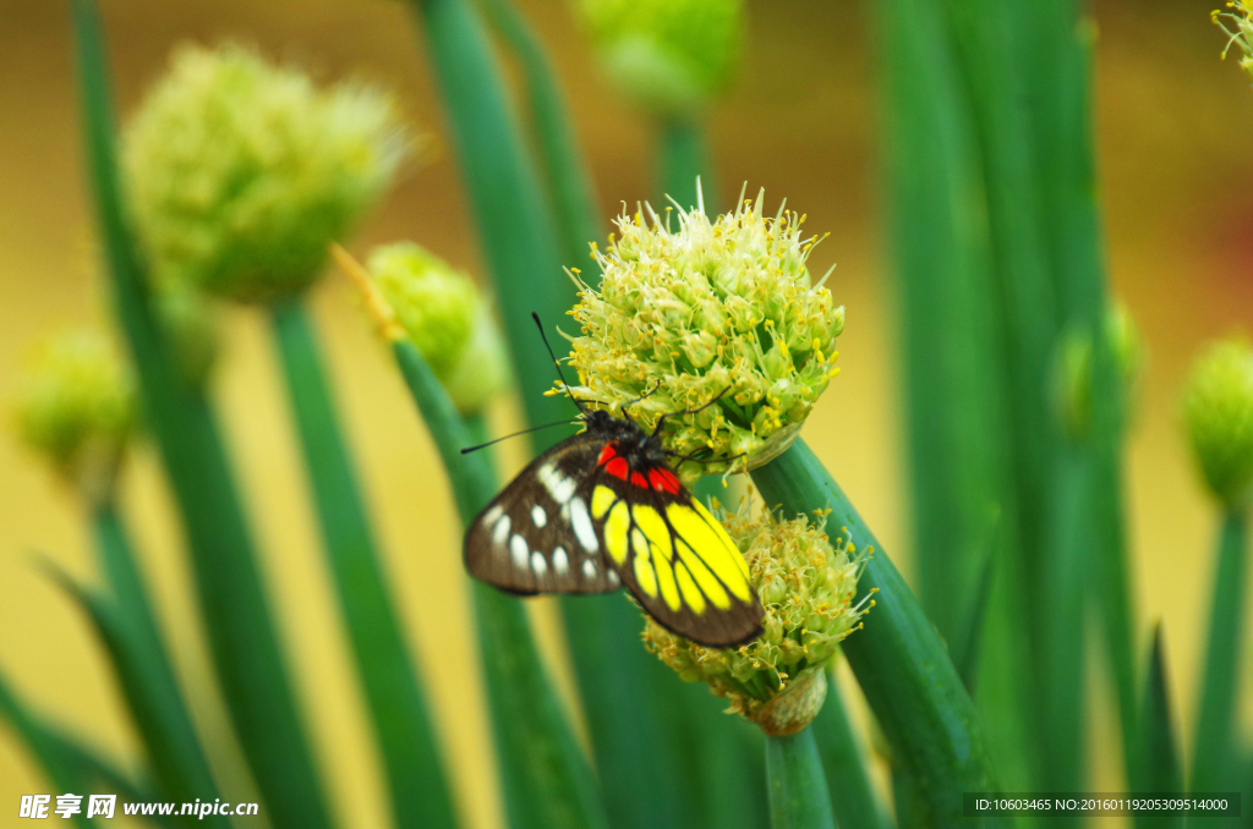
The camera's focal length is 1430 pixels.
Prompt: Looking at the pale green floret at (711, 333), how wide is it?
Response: Approximately 1.8 inches

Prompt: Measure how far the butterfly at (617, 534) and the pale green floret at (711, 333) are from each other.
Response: Approximately 1.6 inches

